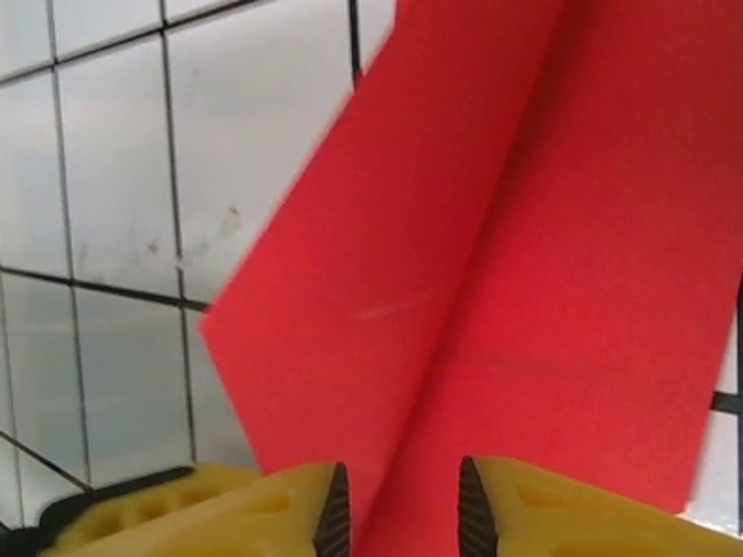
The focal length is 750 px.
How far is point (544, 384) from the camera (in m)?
0.166
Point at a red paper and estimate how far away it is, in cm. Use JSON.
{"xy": [495, 268], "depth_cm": 17.2}
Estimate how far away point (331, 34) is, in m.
0.205
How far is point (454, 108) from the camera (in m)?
0.143
